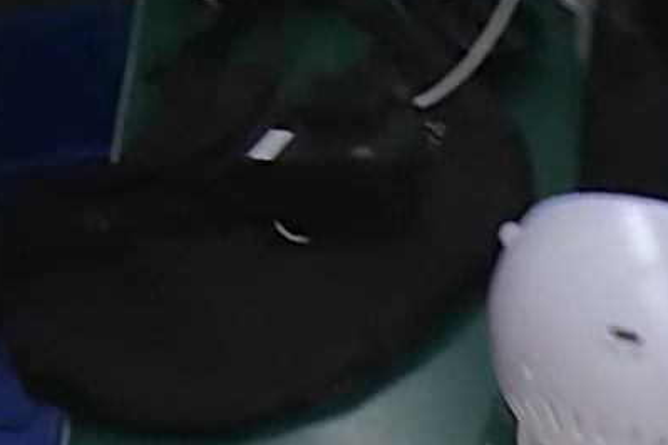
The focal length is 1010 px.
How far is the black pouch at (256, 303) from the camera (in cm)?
47.5
